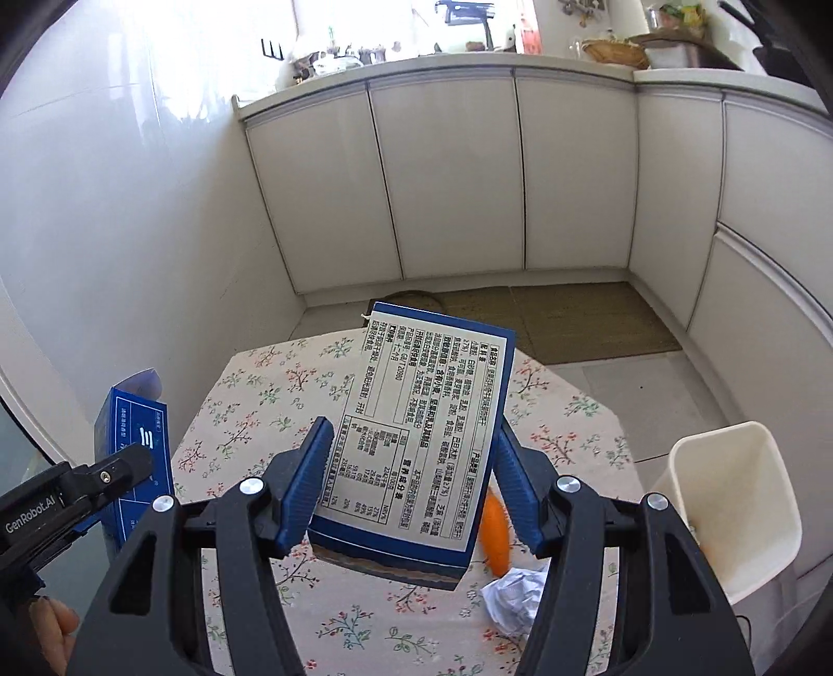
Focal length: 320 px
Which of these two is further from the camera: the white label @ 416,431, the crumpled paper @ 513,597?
The crumpled paper.
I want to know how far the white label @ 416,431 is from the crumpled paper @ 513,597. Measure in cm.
Approximately 19.0 cm.
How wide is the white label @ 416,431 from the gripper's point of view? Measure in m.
Approximately 0.053 m.
